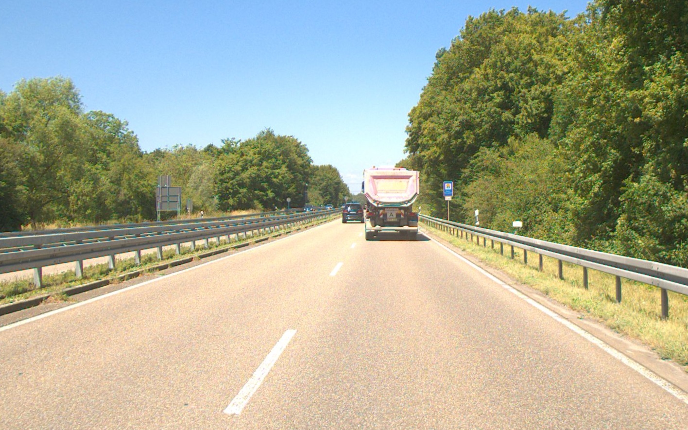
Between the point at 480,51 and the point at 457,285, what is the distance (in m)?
41.4

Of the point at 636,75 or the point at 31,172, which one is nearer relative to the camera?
the point at 636,75

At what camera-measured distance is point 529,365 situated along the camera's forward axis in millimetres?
7450

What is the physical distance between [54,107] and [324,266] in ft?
145

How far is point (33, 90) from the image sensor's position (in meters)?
61.7

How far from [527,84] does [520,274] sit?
34.7m

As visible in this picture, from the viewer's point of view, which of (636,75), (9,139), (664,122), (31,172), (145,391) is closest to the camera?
(145,391)

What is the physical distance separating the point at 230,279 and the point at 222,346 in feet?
26.9

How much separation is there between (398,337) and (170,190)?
64.0 meters

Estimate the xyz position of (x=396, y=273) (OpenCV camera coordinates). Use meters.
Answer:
(1.21, 1.28, 18.14)

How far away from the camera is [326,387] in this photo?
6753mm

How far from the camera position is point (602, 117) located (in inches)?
874

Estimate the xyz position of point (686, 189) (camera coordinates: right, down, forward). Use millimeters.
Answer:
(6747, -468, 15081)

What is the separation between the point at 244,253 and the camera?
2601cm

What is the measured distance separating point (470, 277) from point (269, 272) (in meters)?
4.77

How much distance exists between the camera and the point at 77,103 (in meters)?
63.7

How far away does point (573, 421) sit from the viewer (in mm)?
5580

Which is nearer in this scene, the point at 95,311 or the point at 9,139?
the point at 95,311

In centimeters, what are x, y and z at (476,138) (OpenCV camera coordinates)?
(867, -479, 5083)

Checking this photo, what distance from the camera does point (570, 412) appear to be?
19.1 ft

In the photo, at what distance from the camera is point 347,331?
9.74 meters

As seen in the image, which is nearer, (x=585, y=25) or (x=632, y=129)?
(x=632, y=129)

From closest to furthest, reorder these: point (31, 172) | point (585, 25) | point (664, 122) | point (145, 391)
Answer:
point (145, 391) < point (664, 122) < point (585, 25) < point (31, 172)
